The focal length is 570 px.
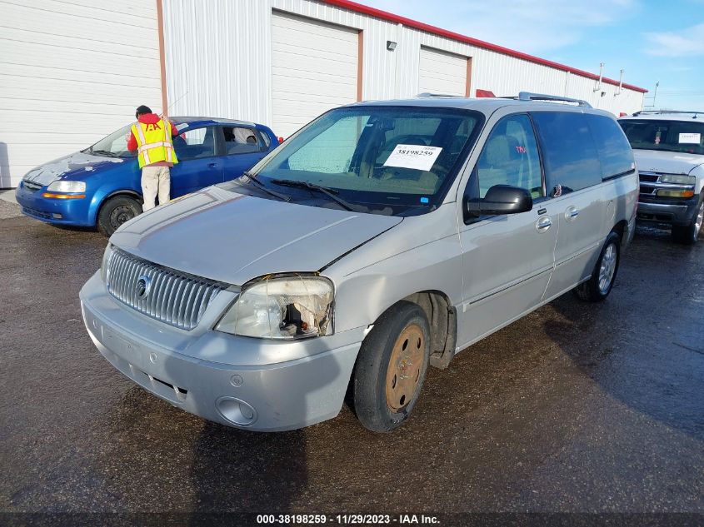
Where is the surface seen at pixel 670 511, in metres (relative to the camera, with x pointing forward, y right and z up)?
(2.55, 1.42, -1.11)

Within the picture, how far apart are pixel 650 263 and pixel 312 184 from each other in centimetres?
563

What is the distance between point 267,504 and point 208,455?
0.49 m

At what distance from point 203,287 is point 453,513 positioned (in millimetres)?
1493

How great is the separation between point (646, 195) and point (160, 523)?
812 cm

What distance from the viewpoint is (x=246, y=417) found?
2.52 metres

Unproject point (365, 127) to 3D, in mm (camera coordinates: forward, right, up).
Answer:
(4047, 94, 961)

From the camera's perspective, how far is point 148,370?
104 inches

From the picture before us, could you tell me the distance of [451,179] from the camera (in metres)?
3.27

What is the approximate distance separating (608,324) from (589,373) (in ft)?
3.89

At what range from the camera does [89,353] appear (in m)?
4.01

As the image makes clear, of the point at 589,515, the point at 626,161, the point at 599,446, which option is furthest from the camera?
the point at 626,161

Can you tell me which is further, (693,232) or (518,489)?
(693,232)

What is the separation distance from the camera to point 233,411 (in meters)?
2.51

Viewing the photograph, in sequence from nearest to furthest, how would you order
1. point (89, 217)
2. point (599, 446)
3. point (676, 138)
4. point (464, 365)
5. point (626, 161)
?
point (599, 446)
point (464, 365)
point (626, 161)
point (89, 217)
point (676, 138)

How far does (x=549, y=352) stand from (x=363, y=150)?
2.08m

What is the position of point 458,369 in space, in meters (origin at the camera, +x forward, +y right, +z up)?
(3.98, 0.74, -0.74)

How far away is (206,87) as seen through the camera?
1366cm

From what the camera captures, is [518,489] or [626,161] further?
[626,161]

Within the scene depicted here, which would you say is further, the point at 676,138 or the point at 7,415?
the point at 676,138

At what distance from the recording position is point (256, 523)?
241 centimetres

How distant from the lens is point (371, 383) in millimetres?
2766

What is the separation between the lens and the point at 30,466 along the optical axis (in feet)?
8.95
